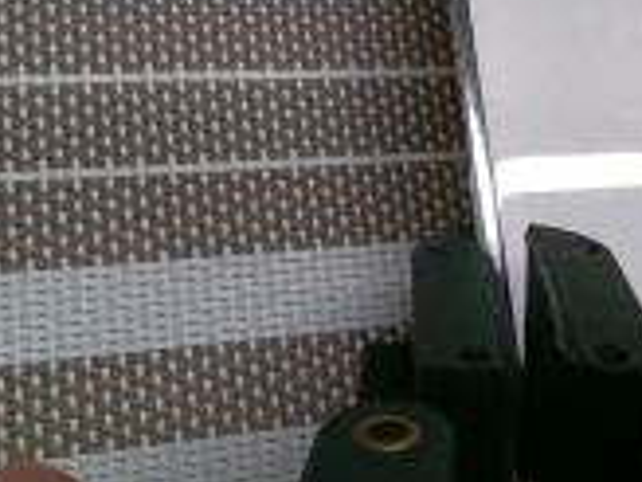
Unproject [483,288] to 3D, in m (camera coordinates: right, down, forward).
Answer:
(0.017, 0.005, 0.087)

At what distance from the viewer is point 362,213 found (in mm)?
117

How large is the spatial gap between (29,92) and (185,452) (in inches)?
1.95

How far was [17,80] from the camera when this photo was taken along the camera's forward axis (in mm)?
114

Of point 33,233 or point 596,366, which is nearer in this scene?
point 596,366

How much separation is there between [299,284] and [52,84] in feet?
0.133

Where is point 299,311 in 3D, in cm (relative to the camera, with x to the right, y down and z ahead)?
(-0.2, 0.9, 11.2)

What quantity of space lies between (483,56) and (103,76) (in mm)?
50

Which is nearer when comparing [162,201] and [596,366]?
[596,366]

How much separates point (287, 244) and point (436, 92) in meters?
0.031

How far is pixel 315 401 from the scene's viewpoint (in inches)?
4.34

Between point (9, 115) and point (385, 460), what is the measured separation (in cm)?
7.1

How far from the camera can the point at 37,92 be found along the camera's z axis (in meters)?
0.114

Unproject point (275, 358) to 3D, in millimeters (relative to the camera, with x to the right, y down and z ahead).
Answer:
(-5, 15, 111)

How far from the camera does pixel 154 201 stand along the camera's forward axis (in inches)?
4.44

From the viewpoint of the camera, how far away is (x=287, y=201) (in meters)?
0.116

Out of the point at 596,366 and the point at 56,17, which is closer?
the point at 596,366

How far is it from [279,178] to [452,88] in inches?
1.12

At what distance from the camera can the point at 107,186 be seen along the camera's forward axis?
0.369ft

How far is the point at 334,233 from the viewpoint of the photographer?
4.55 inches

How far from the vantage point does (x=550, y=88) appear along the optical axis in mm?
112
